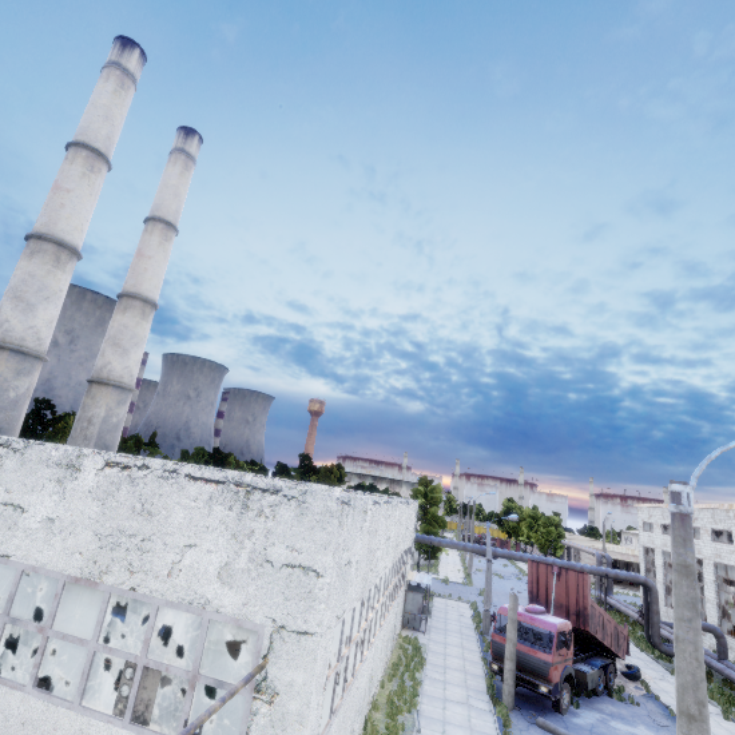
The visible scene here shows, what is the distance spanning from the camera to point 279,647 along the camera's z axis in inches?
343

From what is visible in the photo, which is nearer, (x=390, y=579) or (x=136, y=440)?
(x=390, y=579)

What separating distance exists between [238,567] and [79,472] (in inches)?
199

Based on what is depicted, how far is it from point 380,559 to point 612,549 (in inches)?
2560

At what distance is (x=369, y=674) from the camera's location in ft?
51.6

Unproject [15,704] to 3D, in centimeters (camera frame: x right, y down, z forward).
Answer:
(-788, 754, 924)

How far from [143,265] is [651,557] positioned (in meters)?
58.2

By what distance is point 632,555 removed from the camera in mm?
65826

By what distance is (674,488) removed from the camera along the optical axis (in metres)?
6.33

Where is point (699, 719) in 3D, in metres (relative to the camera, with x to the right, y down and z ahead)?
(4.04, 4.32, 5.50)

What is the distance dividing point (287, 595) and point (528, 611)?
661 inches

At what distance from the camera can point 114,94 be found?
25.2 metres

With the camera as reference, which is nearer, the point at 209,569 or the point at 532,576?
the point at 209,569

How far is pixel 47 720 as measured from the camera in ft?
29.6

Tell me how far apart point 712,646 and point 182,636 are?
41516 millimetres

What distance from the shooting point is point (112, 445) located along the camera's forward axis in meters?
26.8

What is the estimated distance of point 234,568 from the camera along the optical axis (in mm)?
9311

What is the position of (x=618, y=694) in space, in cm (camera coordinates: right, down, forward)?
(1247, 1642, 2232)

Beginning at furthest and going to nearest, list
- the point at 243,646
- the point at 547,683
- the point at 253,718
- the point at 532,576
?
the point at 532,576
the point at 243,646
the point at 547,683
the point at 253,718

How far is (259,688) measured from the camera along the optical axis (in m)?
8.54

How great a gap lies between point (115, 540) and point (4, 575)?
34.9 ft

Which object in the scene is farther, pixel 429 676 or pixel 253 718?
pixel 429 676

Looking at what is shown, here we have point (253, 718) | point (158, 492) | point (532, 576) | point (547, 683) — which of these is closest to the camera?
point (253, 718)
